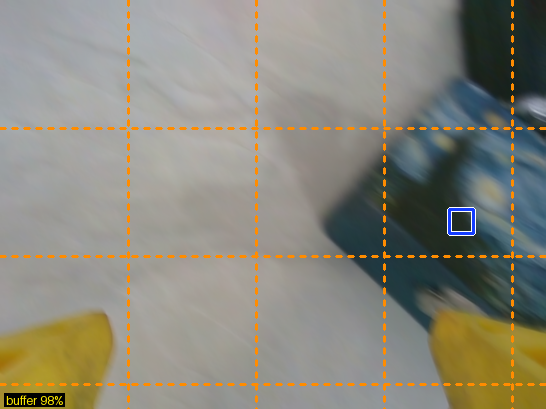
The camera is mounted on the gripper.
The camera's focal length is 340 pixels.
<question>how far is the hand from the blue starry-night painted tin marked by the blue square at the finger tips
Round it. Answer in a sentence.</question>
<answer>The distance from the fingertips to the blue starry-night painted tin marked by the blue square is 14 cm.</answer>
